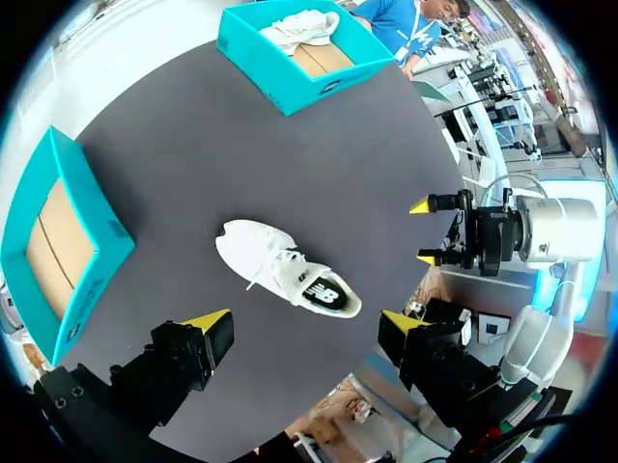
How far from the camera would you say the shoe at pixel (286, 270) is in centimetres?
Answer:
32.0 cm.
Guess how far the spot at pixel (268, 344) is from the lens. Answer in centimetres.
Answer:
40.6 cm.
Is distance camera to the spot at pixel (366, 87) smaller than 30 cm? (yes/no)
Answer:
No.
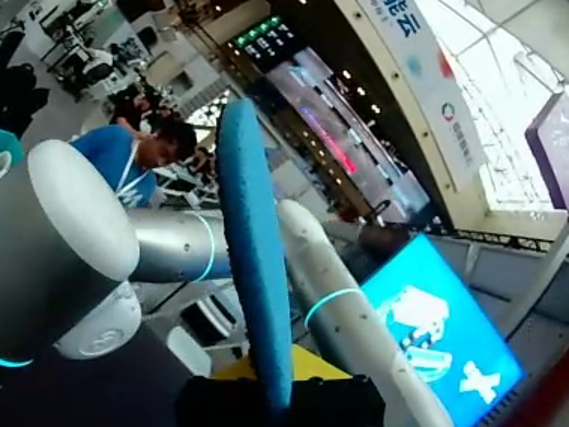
How far from the camera would you say the spot at pixel (180, 140) is in centimetres?
Answer:
139.3 cm.
Guess how far the spot at pixel (419, 308) is from the lens. Answer in centimetres.
Answer:
137.0 cm.
Is distance camera to the spot at pixel (512, 137) smaller than 260 cm? (yes/no)
Answer:
No.
